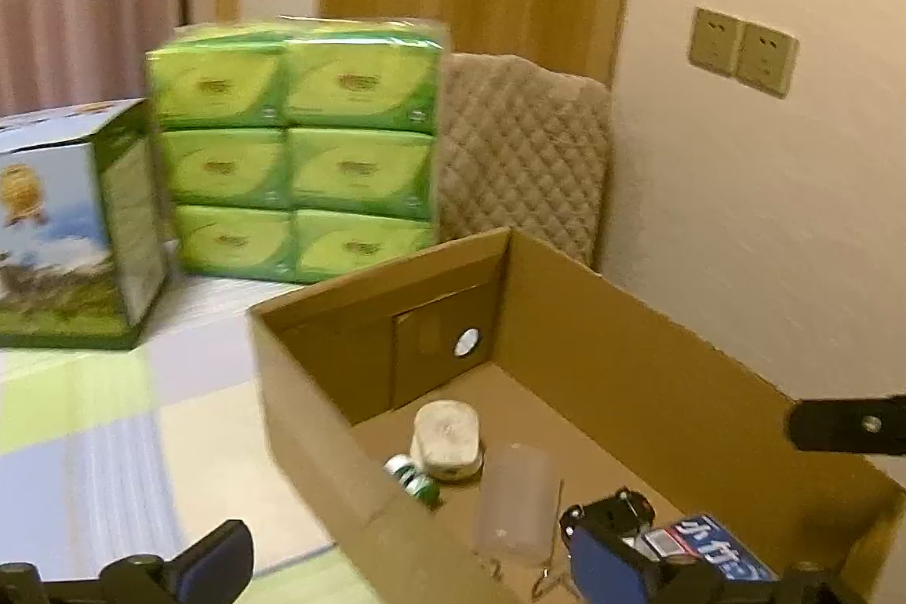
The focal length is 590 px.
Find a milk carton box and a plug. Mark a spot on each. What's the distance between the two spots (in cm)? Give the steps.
Milk carton box: at (27, 241), depth ≈ 40.0 cm
Plug: at (445, 438), depth ≈ 38.1 cm
Gap in the image plane ≈ 37.6 cm
Depth gap = 40.0 − 38.1 = 1.9 cm
Distance = √(gap in the image plane² + depth gap²) = √(37.6² + 1.9²) = 37.6 cm
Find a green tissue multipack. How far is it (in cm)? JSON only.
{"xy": [292, 149], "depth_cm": 48.1}
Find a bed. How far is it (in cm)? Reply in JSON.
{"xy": [60, 438], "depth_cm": 40.1}
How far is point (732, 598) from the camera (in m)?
0.08
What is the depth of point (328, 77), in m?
0.44
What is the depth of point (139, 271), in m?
0.48
